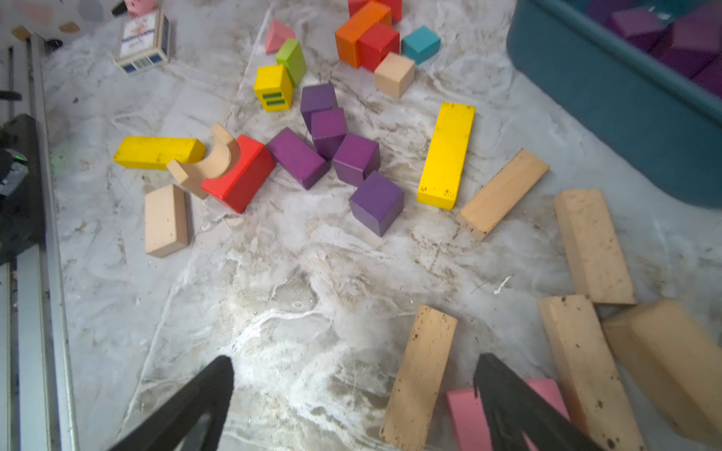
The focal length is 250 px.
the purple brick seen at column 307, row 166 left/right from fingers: Left by 2 inches
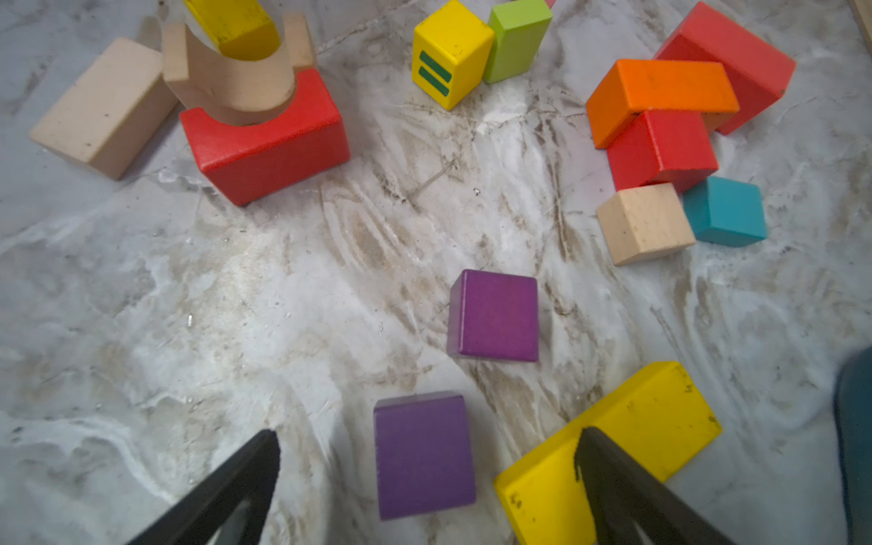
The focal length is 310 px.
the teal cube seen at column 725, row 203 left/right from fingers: Right by 6 inches
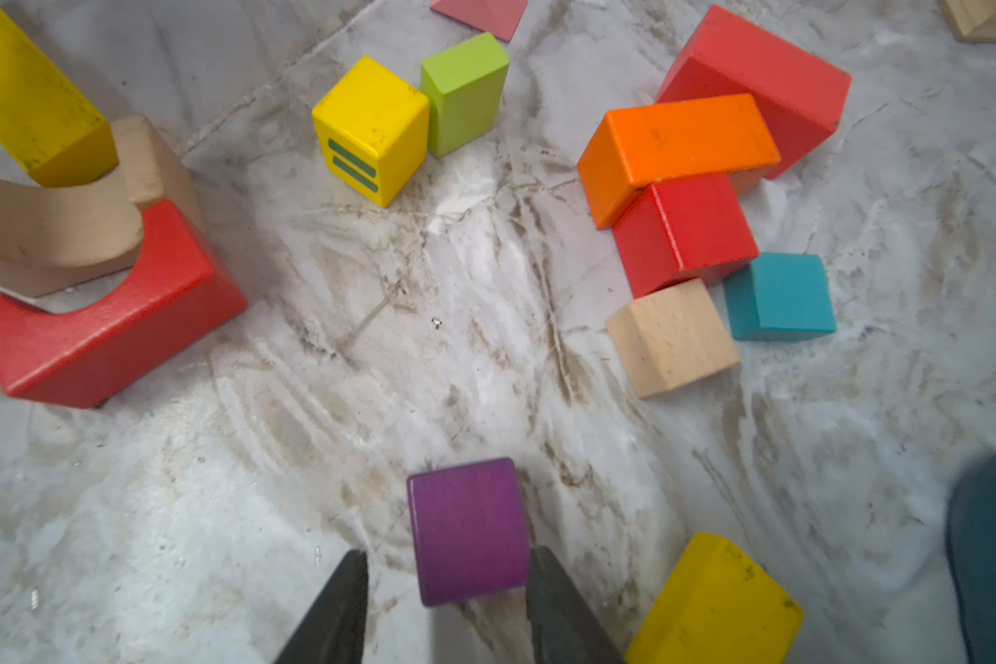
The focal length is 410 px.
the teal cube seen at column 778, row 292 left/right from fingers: Right by 5 inches
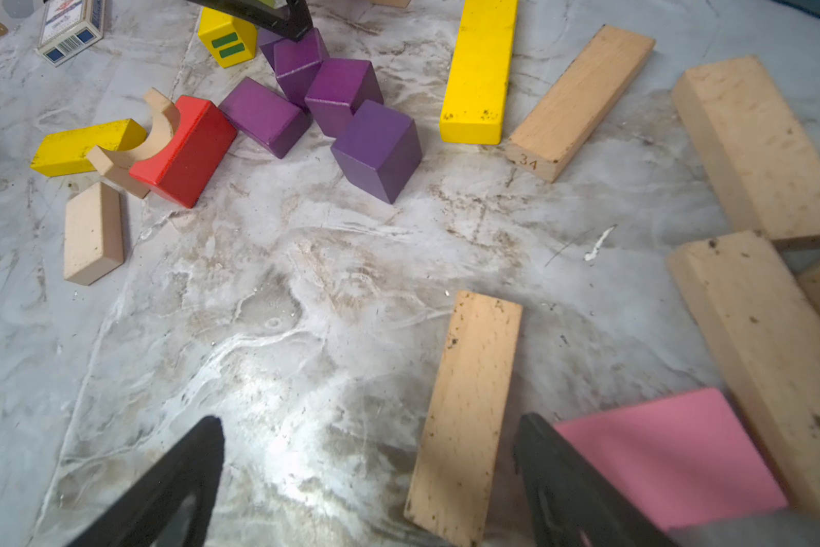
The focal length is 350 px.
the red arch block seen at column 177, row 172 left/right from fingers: Left by 5 inches
